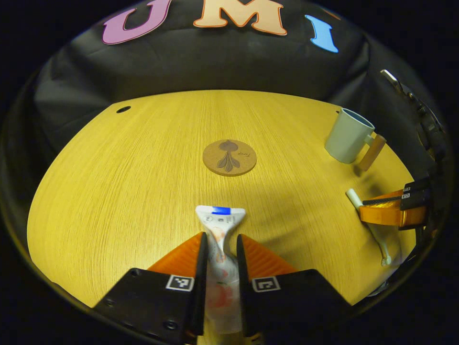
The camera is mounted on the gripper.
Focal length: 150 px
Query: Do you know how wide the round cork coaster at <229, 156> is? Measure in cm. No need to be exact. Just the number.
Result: 8
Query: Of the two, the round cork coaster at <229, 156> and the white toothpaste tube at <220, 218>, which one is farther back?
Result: round cork coaster
